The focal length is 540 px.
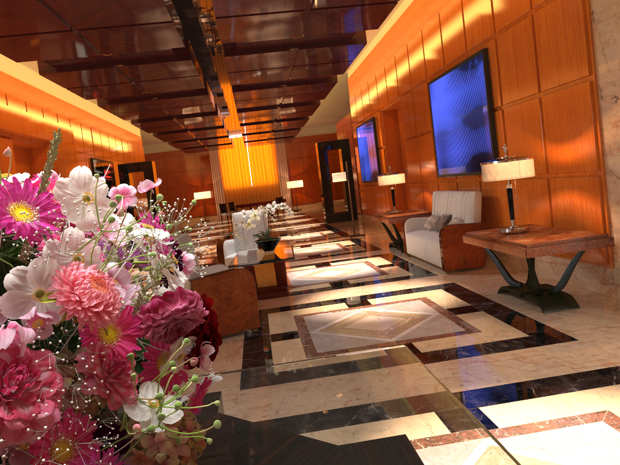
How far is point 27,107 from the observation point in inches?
398

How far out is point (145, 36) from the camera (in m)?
6.53

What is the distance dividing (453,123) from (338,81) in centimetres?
900

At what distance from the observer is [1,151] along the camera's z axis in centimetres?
884

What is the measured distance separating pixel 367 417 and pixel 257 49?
24.4 feet

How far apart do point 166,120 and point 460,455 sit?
13469mm

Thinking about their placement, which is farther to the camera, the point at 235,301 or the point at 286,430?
the point at 235,301

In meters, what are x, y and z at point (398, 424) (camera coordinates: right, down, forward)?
(0.19, 0.45, 1.12)

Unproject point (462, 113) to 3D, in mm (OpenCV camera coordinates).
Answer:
(2000, -1276, 7020)

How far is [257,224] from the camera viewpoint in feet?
26.4

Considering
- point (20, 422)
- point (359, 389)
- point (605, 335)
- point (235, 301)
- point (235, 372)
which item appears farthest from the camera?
point (235, 301)

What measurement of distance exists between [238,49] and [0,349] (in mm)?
7876

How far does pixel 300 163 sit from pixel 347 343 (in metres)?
23.9

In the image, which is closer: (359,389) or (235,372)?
(359,389)

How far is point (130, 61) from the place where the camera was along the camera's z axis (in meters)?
7.81

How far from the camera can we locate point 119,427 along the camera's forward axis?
0.71 meters

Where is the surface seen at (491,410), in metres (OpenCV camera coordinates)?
(0.93, 1.03, 2.76)

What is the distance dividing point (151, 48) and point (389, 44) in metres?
4.97

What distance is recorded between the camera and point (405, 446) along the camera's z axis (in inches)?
40.5

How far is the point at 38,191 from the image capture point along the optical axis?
2.19 ft

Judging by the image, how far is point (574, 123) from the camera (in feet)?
15.6

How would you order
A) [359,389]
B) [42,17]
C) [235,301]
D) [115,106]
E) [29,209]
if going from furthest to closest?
[115,106]
[42,17]
[235,301]
[359,389]
[29,209]

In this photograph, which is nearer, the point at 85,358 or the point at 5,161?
the point at 85,358
